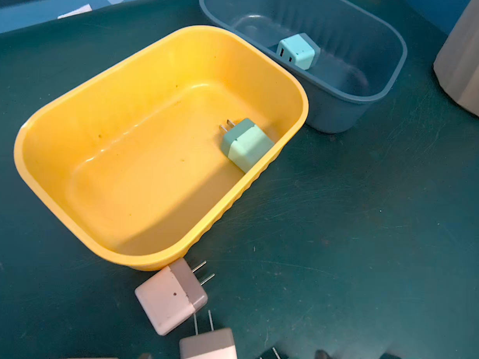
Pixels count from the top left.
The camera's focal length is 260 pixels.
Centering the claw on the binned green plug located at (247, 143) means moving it one centimetre to the right and two centimetres up.
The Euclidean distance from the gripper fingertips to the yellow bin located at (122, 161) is twenty-two centimetres.
